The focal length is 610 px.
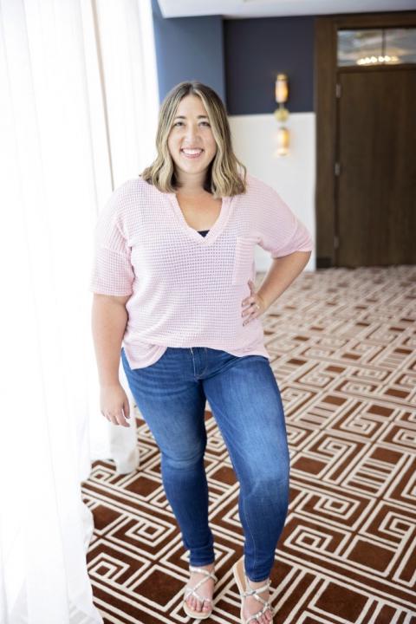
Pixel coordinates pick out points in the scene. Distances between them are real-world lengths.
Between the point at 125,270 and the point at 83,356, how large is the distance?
106 cm

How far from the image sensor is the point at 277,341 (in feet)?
14.8

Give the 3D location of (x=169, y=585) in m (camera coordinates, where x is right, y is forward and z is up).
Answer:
(-0.13, 2.08, -0.93)

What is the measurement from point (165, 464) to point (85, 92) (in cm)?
150

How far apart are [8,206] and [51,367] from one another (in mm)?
484

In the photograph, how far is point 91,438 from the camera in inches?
113

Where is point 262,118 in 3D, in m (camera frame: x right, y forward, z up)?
(0.57, 6.48, 2.06)

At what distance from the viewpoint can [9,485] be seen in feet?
5.66

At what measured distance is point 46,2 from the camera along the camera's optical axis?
215cm

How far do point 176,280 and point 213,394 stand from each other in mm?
336

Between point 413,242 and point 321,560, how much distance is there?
5.25 metres

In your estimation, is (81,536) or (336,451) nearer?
(81,536)

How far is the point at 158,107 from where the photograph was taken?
402cm

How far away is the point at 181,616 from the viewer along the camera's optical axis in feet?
6.36

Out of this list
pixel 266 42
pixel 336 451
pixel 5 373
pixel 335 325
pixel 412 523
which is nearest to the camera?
pixel 5 373

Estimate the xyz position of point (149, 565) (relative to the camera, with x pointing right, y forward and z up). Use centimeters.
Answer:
(-21, 218, -91)

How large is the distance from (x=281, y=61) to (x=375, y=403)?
429 centimetres

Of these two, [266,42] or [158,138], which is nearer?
[158,138]

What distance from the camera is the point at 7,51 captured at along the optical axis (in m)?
1.50

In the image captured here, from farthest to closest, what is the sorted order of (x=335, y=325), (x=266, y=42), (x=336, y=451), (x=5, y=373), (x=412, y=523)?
(x=266, y=42)
(x=335, y=325)
(x=336, y=451)
(x=412, y=523)
(x=5, y=373)

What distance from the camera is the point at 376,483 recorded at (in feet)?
8.61

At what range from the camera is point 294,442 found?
3021mm

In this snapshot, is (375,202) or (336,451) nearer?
(336,451)
